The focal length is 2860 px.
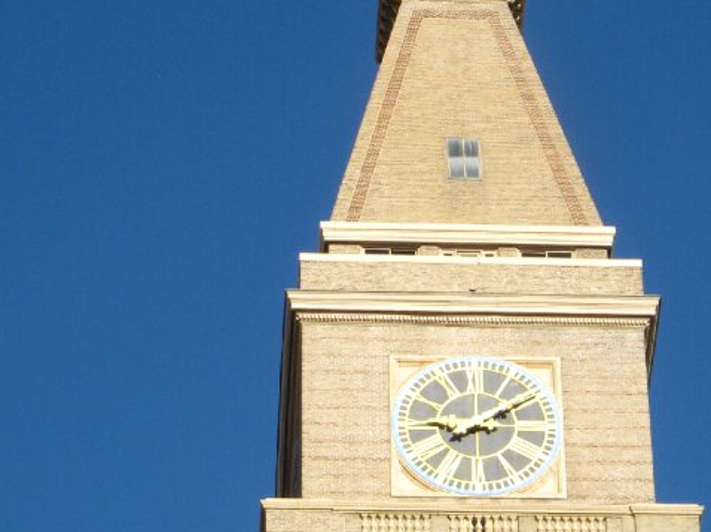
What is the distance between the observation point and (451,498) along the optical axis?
60034 mm

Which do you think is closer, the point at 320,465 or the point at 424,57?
the point at 320,465

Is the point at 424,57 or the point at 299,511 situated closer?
the point at 299,511

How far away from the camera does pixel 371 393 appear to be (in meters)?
61.7

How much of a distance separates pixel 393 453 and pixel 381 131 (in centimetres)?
1069

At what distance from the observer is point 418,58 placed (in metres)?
71.7

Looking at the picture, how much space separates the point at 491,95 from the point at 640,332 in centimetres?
921

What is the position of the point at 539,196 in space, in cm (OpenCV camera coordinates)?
(431, -162, 6687)

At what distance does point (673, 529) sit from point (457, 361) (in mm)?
6331

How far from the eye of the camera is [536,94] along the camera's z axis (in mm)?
70409

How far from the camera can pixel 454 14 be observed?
7391 cm

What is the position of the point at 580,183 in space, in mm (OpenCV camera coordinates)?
(5333, -1951, 67449)

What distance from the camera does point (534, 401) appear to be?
6191 centimetres

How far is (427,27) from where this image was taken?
240 ft

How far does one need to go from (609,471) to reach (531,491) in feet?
5.79

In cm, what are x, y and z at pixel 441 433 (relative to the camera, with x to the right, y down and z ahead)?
(183, 358, 6119)

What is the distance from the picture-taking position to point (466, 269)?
2534 inches

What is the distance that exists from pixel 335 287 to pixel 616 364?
654cm

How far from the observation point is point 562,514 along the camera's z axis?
5965 centimetres

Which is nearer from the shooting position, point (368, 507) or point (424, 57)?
point (368, 507)

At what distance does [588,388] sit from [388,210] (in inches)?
288
